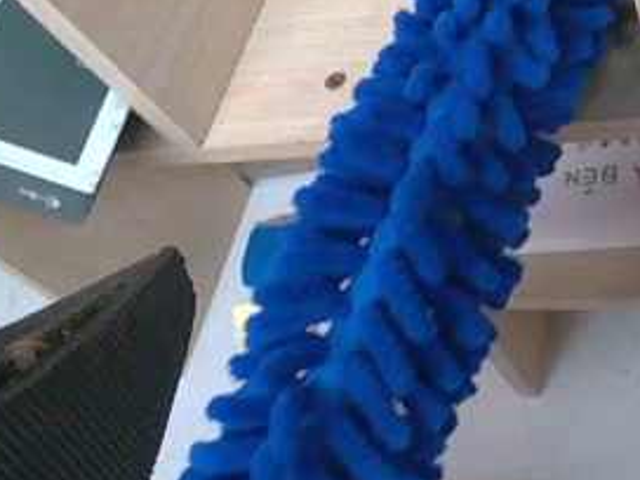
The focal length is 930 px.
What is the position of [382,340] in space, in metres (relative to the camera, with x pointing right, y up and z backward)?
(0.015, -0.024, -0.225)

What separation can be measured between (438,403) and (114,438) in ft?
0.386

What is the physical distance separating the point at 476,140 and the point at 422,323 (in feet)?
0.161

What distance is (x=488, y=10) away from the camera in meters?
0.241

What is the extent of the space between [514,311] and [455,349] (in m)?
0.249

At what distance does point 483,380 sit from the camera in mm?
536

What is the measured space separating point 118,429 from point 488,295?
5.16 inches

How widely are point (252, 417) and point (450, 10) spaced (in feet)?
0.389

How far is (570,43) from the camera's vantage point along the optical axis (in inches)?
9.54

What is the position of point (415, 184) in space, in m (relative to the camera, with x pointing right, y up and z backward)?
(0.024, 0.014, -0.233)

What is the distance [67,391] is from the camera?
0.377 feet

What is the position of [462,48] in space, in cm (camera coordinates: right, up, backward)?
(3.8, 5.1, -24.3)

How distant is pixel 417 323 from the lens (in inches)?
8.88

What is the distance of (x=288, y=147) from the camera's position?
0.343 metres

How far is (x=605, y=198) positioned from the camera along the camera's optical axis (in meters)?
0.394

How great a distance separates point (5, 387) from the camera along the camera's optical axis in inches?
4.02

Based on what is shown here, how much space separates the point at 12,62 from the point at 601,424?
1.099ft

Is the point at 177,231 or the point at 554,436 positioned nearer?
the point at 554,436

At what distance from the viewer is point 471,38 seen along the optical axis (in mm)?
242
